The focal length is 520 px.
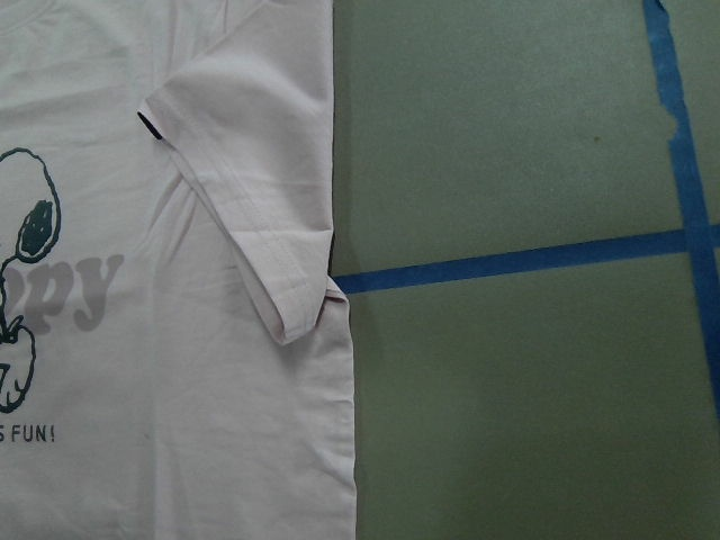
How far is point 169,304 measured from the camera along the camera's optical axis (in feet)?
0.960

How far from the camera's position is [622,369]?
0.226 meters

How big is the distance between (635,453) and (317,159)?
0.660ft

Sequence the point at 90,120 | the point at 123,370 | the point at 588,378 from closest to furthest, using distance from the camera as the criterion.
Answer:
the point at 588,378
the point at 123,370
the point at 90,120

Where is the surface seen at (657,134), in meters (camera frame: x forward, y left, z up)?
(0.233, -0.133, 0.060)

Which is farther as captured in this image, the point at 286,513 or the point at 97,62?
the point at 97,62

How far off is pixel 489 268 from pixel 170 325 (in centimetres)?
17.6

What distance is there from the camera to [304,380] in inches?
10.46

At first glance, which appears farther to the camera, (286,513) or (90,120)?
(90,120)

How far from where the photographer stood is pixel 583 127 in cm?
24.3

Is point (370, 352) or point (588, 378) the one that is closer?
point (588, 378)

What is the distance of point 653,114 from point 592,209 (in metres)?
0.051

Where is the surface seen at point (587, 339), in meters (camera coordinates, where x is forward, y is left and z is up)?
(0.232, -0.101, -0.032)

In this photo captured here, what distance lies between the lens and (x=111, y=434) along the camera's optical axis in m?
0.293

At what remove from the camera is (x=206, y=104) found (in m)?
0.289

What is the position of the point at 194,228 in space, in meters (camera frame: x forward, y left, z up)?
(0.294, 0.095, 0.022)

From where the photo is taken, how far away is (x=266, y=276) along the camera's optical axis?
25.3 cm

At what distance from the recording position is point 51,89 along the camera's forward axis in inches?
13.32

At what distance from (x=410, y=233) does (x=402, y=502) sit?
12.9 cm

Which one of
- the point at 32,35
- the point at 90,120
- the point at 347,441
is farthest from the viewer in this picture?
the point at 32,35

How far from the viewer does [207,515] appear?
10.61 inches

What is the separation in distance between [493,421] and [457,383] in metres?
0.023

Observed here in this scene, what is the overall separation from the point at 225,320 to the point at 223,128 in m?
0.105
